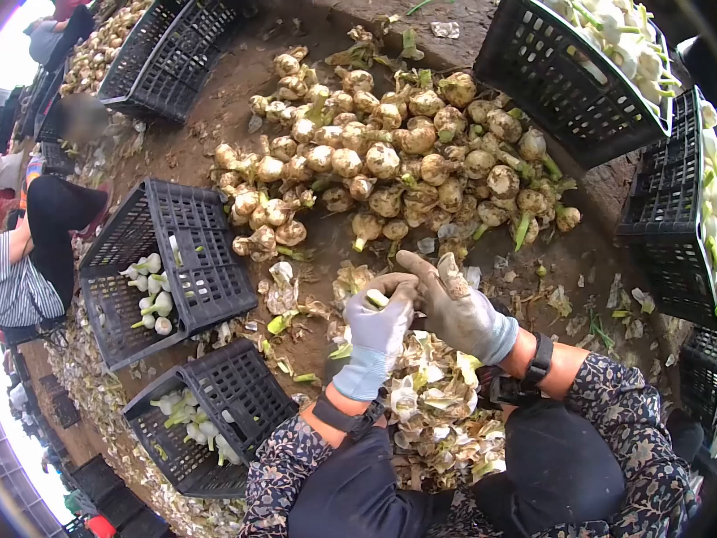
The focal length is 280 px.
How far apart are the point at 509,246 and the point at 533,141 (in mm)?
221

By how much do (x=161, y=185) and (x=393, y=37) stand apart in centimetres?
53.6

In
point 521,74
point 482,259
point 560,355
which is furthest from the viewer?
point 482,259

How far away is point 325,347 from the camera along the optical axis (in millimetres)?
569

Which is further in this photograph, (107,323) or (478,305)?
(107,323)

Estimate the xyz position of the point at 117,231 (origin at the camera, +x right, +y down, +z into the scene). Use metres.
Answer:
(-0.548, -0.083, 0.445)

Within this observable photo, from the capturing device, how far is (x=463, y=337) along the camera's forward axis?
29.1cm

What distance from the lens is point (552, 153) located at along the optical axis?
39.7cm

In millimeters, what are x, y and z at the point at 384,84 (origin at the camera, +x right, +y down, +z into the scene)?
(59, -405, 507)

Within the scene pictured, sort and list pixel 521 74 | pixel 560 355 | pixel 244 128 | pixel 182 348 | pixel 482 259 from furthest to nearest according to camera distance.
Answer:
pixel 182 348 > pixel 244 128 > pixel 482 259 > pixel 521 74 > pixel 560 355

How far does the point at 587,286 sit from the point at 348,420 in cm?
57.9

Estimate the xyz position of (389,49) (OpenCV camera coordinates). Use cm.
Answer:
(6.6, -45.5, 43.8)

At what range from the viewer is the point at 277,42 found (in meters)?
0.528

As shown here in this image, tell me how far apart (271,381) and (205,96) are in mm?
779

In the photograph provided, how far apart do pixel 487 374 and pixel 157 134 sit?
3.607 feet

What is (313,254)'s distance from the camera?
565 millimetres

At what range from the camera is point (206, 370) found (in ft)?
1.449

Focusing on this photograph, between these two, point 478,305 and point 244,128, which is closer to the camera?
point 478,305

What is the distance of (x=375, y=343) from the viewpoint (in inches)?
11.42

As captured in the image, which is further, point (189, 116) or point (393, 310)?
point (189, 116)

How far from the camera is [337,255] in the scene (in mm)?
546

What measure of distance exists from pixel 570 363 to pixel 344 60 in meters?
0.694

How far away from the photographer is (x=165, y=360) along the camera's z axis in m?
0.687
